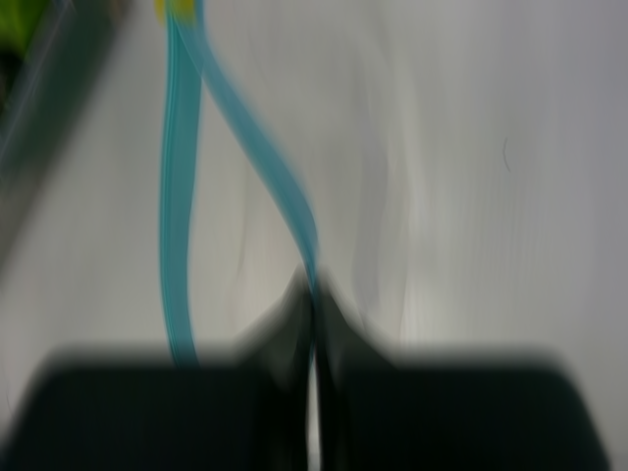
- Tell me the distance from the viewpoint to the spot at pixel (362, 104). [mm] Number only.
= 296
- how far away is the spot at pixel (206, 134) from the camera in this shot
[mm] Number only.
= 317
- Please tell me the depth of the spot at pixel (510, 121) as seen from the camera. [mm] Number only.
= 283
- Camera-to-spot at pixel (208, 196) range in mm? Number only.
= 327
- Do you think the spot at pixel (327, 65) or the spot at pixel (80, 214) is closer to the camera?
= spot at pixel (327, 65)
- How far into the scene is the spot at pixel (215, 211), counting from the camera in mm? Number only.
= 329
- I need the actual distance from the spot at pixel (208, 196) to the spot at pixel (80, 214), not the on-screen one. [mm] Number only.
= 125
